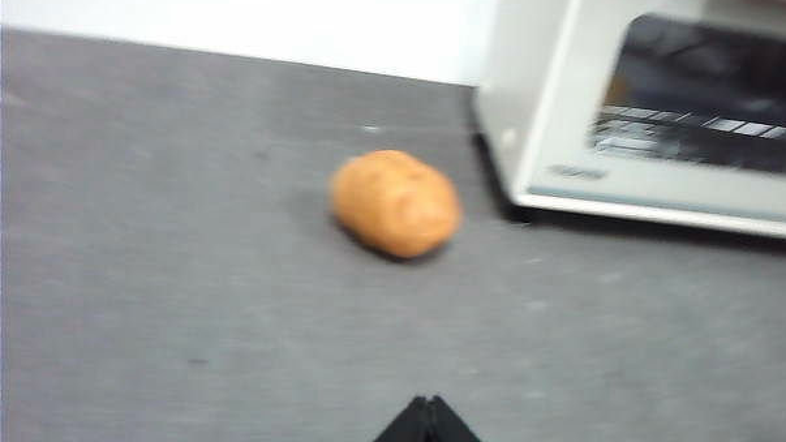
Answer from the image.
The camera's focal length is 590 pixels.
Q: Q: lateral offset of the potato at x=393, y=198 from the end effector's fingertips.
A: Left: 0.022 metres.
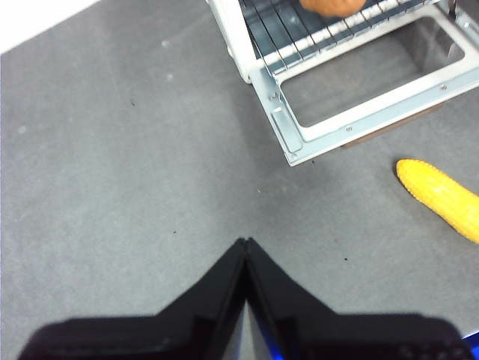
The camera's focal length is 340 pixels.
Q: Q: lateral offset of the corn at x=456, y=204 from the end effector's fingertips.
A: Right: 0.228 metres.
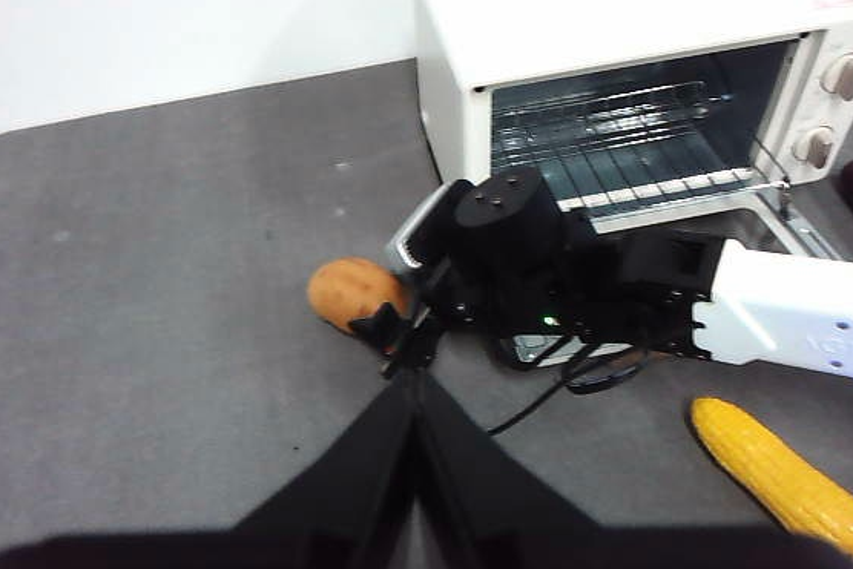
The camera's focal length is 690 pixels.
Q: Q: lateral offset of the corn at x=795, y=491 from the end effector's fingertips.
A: Right: 0.251 metres.
